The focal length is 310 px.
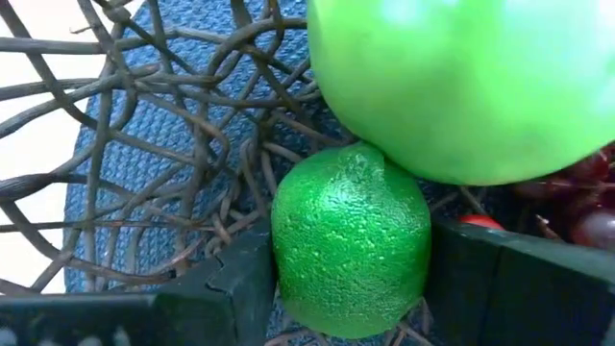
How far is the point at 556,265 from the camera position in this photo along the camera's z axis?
0.167 feet

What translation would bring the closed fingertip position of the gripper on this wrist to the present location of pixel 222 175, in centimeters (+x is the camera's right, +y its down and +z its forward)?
(-5.2, -1.7, 3.2)

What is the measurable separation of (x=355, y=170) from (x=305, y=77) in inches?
2.57

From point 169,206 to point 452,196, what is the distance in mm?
123

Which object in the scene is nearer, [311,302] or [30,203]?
[311,302]

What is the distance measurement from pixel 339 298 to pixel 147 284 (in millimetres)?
87

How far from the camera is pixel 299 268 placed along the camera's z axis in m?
0.08

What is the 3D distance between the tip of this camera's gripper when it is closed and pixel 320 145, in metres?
0.04

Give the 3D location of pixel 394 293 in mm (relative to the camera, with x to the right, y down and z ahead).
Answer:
(21, 31, 80)

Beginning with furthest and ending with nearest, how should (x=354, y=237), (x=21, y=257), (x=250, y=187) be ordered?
(x=21, y=257) → (x=250, y=187) → (x=354, y=237)

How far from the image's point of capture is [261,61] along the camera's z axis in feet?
0.39

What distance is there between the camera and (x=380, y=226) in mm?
78

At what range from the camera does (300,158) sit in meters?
0.14

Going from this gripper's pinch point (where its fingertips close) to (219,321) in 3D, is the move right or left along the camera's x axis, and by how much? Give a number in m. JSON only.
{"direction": "left", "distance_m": 0.028}

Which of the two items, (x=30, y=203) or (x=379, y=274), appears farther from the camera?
(x=30, y=203)

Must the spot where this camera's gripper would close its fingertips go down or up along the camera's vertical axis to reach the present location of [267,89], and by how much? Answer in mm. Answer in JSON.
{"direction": "up", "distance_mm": 56}

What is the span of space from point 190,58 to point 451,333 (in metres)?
0.15

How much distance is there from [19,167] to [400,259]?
0.19 metres

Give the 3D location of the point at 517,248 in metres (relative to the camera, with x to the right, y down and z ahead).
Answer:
(0.040, 0.015, 0.061)

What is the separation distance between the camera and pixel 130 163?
14.9 cm

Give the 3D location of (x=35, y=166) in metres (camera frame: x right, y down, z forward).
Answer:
(-0.143, -0.003, 0.157)

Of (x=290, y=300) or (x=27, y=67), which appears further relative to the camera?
(x=27, y=67)

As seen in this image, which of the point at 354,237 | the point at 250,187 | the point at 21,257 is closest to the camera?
the point at 354,237

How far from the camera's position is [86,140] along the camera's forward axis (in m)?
0.15

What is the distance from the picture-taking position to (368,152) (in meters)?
0.08

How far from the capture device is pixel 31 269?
15.8cm
